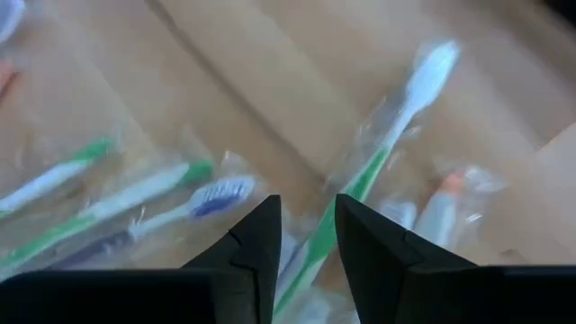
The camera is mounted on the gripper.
Question: How far should the hand move laterally to line up with the green-and-white toothbrush seen at x=387, y=154?
Options: right by 0.036 m | left by 0.036 m
Answer: right by 0.036 m

Question: How much further along its pointing direction must the tool tip go to reach the level of the green-and-white toothbrush seen at x=387, y=154?
Options: 0.063 m | 0.032 m
Answer: 0.032 m

Question: What's the image-vertical offset of the green-and-white toothbrush seen at x=387, y=154 from the gripper's line in the wrist camera?
Answer: up by 0.011 m

